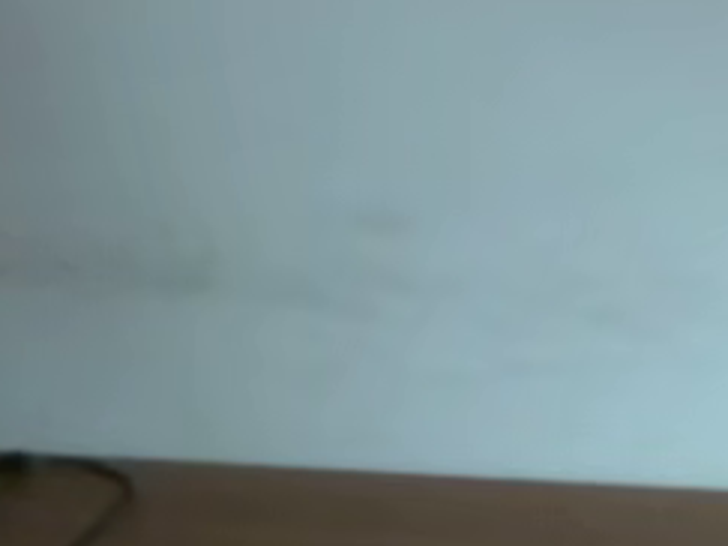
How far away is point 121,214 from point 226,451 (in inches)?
6.54

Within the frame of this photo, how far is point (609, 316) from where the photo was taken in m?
0.611

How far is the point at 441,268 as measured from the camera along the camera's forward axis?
24.19 inches

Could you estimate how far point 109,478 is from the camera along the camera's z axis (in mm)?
630

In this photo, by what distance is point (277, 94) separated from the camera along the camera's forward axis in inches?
23.56

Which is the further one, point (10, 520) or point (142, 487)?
point (142, 487)

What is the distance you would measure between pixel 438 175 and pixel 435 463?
0.192 metres

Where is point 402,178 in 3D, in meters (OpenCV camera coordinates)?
(0.026, -0.056, 0.603)

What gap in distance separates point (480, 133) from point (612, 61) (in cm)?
8.8

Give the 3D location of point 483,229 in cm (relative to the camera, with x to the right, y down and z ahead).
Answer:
(7.6, -2.6, 60.6)

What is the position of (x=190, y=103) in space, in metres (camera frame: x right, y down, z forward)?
(-0.099, -0.098, 0.605)

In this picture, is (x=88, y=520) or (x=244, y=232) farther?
(x=244, y=232)

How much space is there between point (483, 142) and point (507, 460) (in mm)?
211

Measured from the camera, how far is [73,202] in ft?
2.054

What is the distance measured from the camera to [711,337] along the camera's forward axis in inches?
23.94

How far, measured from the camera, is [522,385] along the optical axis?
62.9 cm

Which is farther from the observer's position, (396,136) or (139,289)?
(139,289)

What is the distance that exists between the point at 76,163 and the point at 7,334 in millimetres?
121

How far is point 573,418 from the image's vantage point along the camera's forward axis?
631mm

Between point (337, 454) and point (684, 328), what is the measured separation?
244 millimetres

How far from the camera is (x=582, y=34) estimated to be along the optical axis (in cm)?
57.2
